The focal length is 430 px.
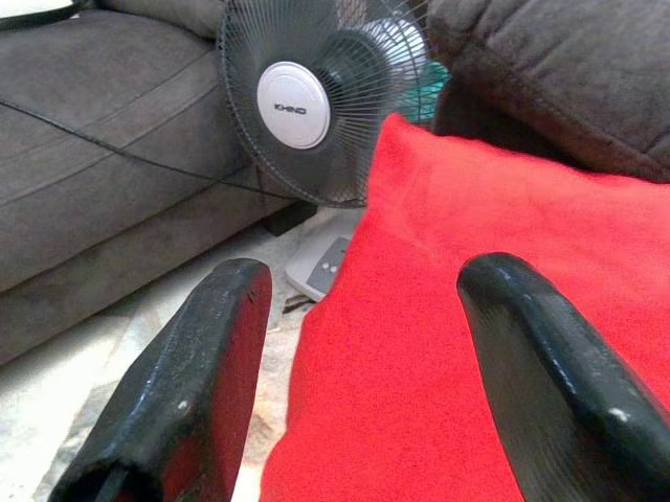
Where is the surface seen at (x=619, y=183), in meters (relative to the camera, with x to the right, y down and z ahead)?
(0.169, -0.038, 0.252)

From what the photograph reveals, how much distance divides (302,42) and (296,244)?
0.50 m

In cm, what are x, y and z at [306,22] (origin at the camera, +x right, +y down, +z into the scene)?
(-3.4, -25.2, 47.4)

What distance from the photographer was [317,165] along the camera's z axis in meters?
0.55

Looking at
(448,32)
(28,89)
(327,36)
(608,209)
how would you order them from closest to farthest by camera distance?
(608,209) → (448,32) → (327,36) → (28,89)

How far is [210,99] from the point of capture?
62.8cm

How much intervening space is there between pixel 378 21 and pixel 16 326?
0.66 metres

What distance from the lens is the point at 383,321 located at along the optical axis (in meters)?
0.30

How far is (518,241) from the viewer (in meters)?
0.26

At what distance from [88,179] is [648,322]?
0.62 meters

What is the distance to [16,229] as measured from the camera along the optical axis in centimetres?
53.8

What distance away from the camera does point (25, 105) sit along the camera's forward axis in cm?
53.0

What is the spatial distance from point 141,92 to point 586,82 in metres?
0.55

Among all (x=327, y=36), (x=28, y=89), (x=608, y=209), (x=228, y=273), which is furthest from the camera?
(x=28, y=89)

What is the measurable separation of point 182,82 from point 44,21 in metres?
0.29

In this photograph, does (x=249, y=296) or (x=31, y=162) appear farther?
(x=31, y=162)

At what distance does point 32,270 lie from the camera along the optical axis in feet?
1.92

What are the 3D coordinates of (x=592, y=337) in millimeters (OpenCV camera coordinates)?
(40, 14, 65)

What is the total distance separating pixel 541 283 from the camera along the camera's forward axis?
8.0cm

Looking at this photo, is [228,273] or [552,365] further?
[228,273]

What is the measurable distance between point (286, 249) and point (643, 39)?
2.449 ft

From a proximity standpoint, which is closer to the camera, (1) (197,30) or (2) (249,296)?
(2) (249,296)

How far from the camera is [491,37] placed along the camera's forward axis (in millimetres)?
289
